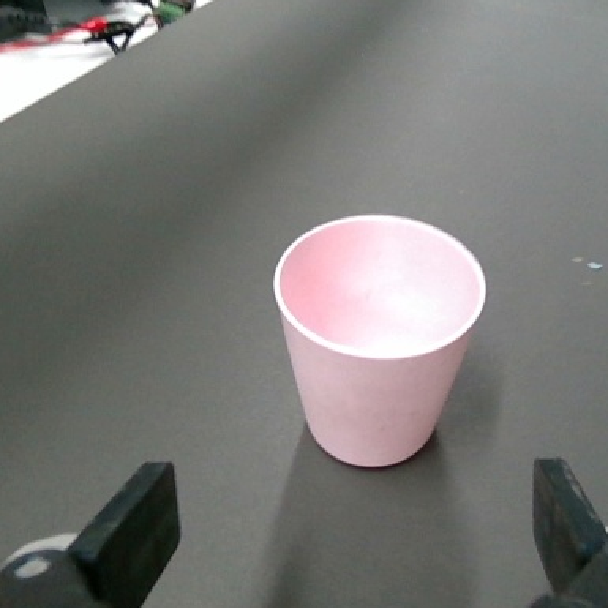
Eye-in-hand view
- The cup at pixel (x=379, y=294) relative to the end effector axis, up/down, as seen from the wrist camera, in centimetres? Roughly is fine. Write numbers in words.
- Up: four centimetres.
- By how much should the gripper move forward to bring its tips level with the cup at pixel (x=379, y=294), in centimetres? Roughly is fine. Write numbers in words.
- Ten centimetres.
